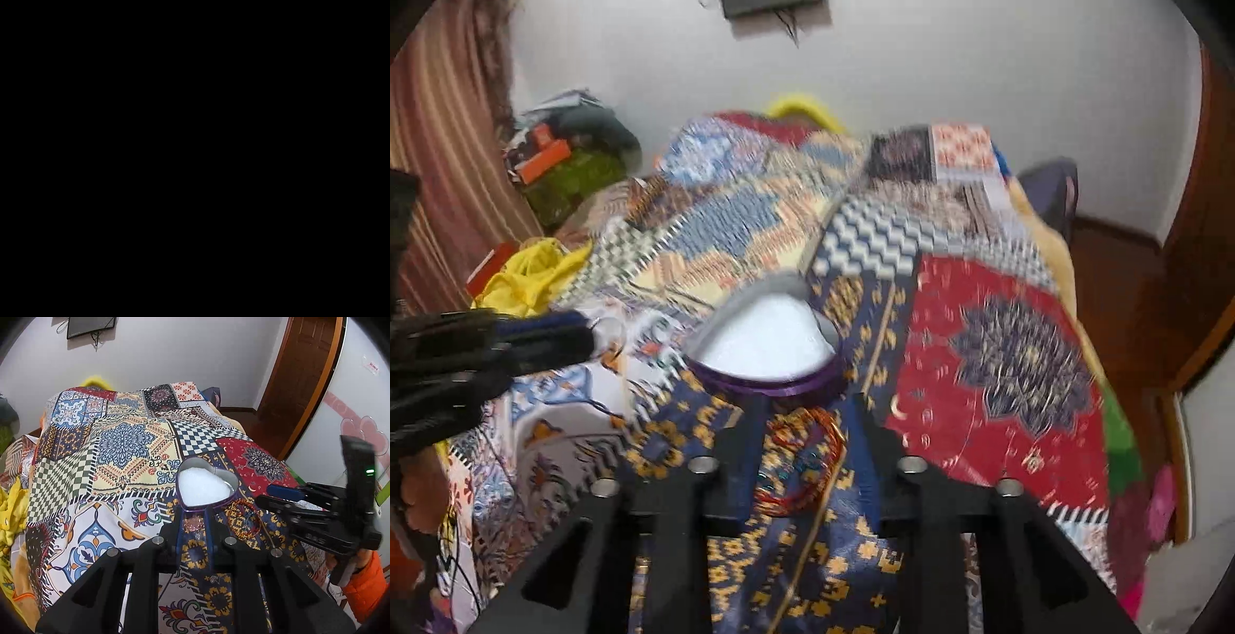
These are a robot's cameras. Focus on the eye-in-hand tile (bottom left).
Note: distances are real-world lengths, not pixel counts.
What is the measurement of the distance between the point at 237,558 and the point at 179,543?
3.6 cm

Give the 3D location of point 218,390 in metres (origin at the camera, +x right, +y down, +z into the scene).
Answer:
(0.217, -0.808, 1.268)

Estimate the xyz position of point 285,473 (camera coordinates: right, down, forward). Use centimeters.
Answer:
(21.4, -0.3, 31.2)

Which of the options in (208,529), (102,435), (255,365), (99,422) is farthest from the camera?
(255,365)

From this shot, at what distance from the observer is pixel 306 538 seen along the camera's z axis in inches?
3.79

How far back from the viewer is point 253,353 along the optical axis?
1240 millimetres

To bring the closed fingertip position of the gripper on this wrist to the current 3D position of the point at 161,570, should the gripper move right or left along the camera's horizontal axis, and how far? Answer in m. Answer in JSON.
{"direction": "left", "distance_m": 0.018}

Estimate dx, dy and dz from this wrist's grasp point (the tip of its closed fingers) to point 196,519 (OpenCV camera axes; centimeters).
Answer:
(0.2, 3.1, 8.1)

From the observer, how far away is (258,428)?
1.752 meters

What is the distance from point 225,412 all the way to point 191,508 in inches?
74.06

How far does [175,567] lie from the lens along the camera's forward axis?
6.8 cm

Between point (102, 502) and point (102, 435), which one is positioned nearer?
point (102, 502)

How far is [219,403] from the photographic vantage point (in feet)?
4.350

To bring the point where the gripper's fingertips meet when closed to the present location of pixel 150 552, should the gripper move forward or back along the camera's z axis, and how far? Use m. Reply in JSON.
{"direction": "back", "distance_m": 0.063}

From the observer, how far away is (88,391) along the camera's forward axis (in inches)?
17.48

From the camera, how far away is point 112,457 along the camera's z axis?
0.246 meters

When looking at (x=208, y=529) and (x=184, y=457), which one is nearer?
(x=208, y=529)

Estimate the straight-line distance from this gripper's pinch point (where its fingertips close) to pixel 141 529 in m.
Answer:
0.093

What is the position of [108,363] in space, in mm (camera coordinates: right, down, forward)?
(-699, -888, 803)

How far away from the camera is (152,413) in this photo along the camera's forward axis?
0.517 meters

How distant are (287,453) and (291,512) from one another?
1199mm

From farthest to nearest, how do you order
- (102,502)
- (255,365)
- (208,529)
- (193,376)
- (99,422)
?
(255,365), (193,376), (99,422), (102,502), (208,529)

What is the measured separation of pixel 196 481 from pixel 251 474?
4.65 inches

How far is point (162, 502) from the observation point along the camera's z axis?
8.81 inches

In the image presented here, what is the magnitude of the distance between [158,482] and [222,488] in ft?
0.342

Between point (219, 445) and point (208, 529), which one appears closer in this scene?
point (208, 529)

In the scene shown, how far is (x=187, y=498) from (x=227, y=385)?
5.675 ft
